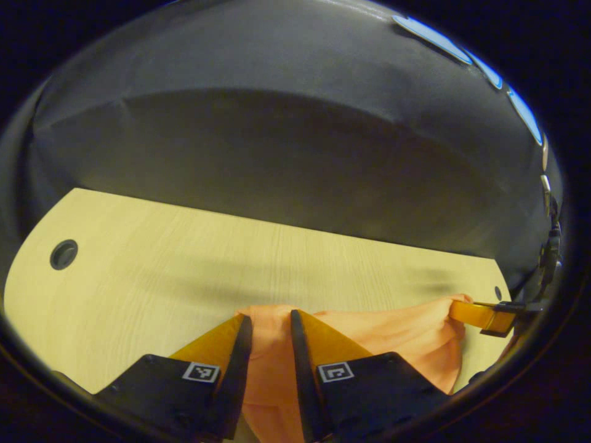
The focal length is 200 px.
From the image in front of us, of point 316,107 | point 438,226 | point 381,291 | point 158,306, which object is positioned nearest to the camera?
point 158,306

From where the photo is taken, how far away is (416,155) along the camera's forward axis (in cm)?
21.0

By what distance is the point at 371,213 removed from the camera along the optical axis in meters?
0.27

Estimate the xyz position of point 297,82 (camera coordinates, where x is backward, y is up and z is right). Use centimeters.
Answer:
(-15.7, 16.4, 0.8)

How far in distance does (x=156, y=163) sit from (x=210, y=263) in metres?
0.17

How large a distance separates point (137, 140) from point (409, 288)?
0.45m

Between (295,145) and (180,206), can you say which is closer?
(295,145)

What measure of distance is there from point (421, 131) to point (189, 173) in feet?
1.00

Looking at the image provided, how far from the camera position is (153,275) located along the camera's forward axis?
16.3 cm

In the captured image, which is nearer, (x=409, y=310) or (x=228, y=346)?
(x=228, y=346)

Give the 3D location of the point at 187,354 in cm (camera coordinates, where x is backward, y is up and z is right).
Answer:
(-6.6, -7.6, -5.2)

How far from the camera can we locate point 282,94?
0.544ft

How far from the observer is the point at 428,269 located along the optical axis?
0.922 feet

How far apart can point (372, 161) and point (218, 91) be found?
200 mm

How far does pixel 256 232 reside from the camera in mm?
255

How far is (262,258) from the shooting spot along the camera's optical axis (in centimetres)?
22.6

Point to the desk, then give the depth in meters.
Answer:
[156,277], 0.163 meters

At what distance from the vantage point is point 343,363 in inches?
2.52
